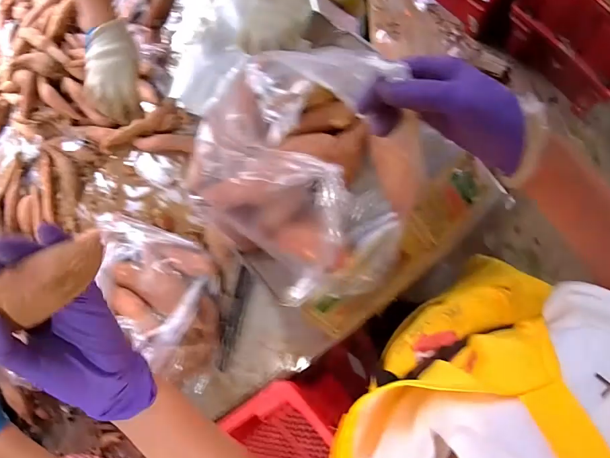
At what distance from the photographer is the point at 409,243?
1.892 ft

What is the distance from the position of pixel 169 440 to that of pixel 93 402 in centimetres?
7.5

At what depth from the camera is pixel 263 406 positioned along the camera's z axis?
0.64 metres

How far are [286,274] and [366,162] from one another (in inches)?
6.98

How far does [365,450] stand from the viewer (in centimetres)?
25.3

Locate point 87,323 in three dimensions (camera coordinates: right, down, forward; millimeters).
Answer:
(-149, 66, 253)

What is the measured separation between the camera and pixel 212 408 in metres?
0.69

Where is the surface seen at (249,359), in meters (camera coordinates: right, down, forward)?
(-0.090, 0.220, 0.672)

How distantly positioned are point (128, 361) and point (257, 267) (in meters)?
0.30

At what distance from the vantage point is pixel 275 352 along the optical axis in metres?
0.67

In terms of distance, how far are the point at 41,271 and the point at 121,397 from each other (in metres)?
0.10

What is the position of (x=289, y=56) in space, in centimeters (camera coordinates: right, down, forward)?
(-1.1, -19.4, 44.1)

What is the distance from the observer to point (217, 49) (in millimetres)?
717

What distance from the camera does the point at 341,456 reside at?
0.26 metres

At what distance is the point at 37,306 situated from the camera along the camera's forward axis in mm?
211

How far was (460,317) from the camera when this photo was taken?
0.41m
